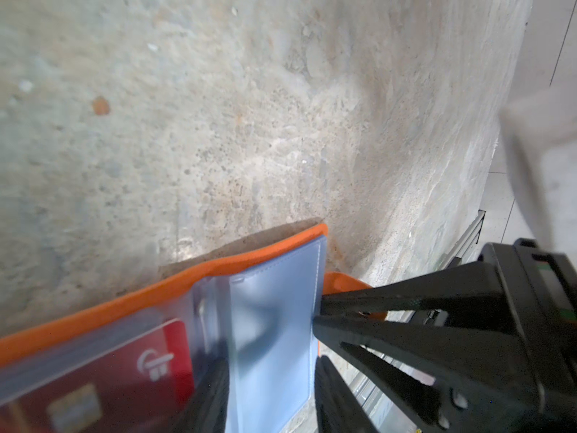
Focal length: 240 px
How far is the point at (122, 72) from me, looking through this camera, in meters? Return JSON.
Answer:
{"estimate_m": 0.057}
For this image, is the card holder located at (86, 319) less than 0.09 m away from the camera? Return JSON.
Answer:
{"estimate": true}
